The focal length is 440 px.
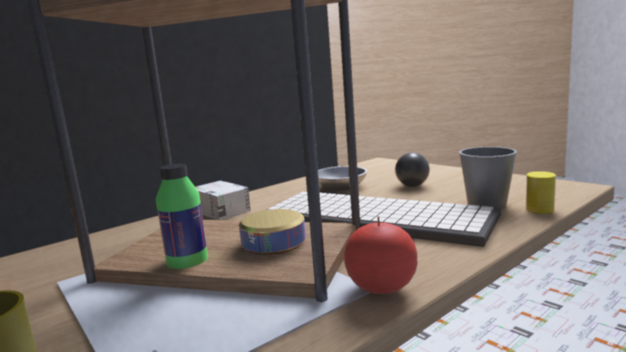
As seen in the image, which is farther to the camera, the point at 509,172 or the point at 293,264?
the point at 509,172

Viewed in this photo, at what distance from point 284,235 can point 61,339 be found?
253 mm

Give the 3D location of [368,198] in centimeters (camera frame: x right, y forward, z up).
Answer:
(9.6, 76.6, -3.8)

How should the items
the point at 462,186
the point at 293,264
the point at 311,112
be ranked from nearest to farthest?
the point at 311,112 → the point at 293,264 → the point at 462,186

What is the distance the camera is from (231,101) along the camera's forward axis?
1.081m

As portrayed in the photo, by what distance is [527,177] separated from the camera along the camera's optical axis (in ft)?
2.219

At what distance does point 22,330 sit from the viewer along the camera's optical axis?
1.076 ft

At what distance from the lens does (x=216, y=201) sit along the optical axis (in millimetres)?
753

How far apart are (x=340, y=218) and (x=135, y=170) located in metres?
0.509

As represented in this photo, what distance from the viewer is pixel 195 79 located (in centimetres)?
101.5

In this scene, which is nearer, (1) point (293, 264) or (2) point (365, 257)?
(2) point (365, 257)

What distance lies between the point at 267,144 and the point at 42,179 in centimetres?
51.7

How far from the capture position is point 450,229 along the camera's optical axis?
1.969 ft

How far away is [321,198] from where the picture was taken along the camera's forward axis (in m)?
0.785

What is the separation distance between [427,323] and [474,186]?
32.0 centimetres

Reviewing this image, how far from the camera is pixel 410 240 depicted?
45.4cm

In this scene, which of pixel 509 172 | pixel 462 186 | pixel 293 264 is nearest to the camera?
pixel 293 264

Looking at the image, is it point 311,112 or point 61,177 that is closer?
point 311,112

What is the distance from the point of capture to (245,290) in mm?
491

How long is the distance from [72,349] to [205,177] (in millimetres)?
664

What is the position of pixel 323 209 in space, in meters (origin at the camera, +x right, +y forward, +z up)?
(0.018, 0.720, -0.055)

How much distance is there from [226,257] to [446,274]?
0.864 ft

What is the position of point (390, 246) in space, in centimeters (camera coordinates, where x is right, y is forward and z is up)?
(7.6, 43.6, -7.0)
